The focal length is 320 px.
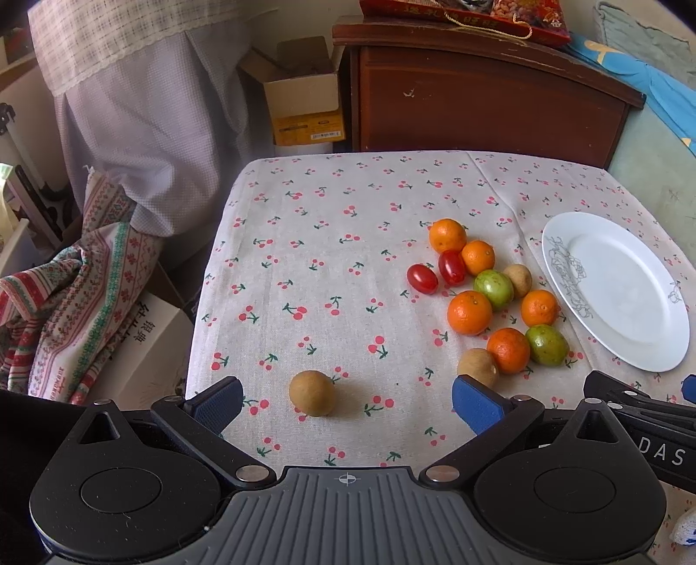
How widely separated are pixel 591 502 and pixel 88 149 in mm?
624

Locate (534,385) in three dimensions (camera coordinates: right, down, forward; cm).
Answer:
(13.1, 6.0, 19.8)

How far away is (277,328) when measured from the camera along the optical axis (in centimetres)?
23.1

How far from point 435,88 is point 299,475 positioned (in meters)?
0.44

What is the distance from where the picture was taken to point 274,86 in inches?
17.51

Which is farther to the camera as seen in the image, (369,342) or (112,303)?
(112,303)

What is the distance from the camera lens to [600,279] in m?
0.25

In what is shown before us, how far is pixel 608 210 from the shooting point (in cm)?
32.6

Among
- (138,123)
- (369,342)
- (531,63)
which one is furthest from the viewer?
(138,123)

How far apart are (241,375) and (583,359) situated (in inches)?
10.05

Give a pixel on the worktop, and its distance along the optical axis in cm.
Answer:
(331, 217), 30.7 cm

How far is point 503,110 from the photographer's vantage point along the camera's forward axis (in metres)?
0.36

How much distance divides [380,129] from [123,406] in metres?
0.50

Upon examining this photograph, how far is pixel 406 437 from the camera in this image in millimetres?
182

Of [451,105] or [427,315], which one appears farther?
[451,105]

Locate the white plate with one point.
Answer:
(631, 339)

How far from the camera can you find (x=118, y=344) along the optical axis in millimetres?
361

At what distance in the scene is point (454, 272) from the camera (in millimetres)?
245

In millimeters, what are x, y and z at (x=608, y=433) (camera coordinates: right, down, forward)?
(73, 38, 64)
